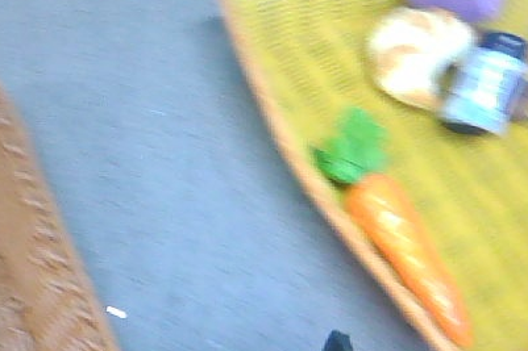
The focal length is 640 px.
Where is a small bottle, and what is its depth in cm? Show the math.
Location: (493, 78)
Endpoints: (458, 70), (519, 99)
Size in pixels = √((519 - 458)² + (99 - 70)²) = 68 px
Physical size ≈ 5.5 cm
Depth = focal length · physical size / size in pixels = 640 · 5.5 / 68 = 51.8 cm
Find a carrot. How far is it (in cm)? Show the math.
Location: (378, 204)
Endpoints: (360, 182), (469, 318)
Size in pixels = √((469 - 360)² + (318 - 182)²) = 174 px
Physical size ≈ 12.7 cm
Depth = focal length · physical size / size in pixels = 640 · 12.7 / 174 = 46.7 cm
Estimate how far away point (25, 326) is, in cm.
41.5
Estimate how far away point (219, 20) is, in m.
0.601
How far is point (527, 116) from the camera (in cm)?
56.8
